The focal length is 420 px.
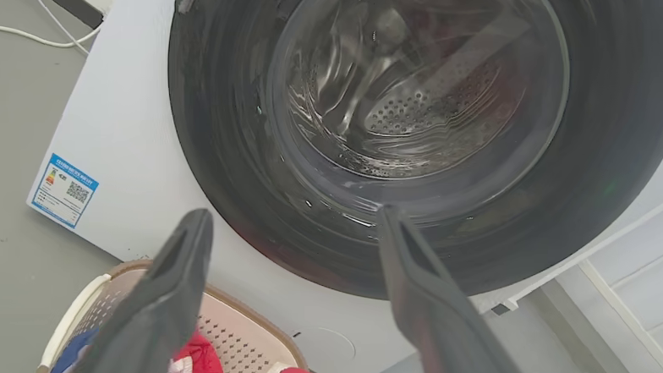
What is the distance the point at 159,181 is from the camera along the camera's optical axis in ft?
1.73

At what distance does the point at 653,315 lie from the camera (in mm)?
1721

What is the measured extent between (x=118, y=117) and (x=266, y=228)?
221 millimetres

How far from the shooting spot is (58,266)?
57.5 centimetres

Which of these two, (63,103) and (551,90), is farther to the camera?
(63,103)

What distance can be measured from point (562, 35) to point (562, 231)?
0.21m

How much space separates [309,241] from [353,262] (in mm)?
61

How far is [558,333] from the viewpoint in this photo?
5.488ft

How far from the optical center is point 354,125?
511 mm

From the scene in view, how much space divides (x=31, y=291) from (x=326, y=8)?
1.717ft

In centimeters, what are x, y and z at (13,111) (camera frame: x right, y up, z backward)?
(-56.7, 13.5, -70.3)

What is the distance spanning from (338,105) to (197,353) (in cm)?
37.3

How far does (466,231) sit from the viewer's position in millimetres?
501

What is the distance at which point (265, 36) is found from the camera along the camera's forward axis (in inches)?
16.44

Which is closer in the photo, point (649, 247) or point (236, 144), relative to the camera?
point (236, 144)

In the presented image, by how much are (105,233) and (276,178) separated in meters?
0.29

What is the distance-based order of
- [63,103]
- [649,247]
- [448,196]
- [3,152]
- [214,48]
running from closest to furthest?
[214,48]
[448,196]
[3,152]
[63,103]
[649,247]

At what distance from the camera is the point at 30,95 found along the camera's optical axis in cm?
75.2

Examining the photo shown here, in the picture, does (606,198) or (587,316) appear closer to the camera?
(606,198)

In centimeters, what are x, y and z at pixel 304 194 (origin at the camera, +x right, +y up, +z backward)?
(-3.3, -1.1, -50.0)

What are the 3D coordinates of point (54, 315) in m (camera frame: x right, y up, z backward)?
(-0.369, -0.172, -0.526)

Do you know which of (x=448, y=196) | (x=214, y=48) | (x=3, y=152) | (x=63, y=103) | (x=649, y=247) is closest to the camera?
(x=214, y=48)

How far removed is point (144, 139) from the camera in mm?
495
